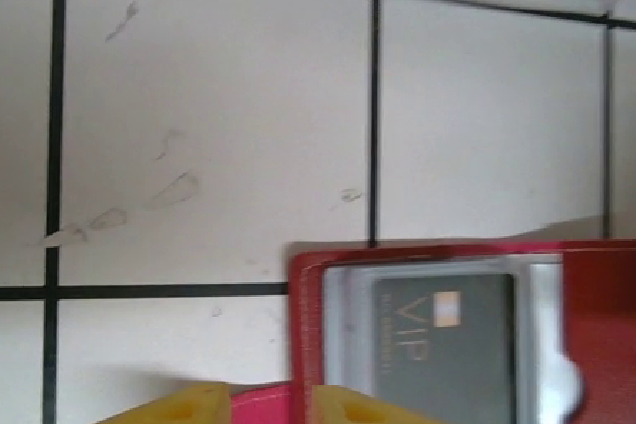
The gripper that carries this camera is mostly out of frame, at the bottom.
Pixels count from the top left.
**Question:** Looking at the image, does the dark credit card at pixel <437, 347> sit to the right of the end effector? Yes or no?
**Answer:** yes

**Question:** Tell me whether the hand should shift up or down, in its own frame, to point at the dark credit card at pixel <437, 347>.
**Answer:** down

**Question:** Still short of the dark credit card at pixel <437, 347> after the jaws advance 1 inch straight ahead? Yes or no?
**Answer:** yes

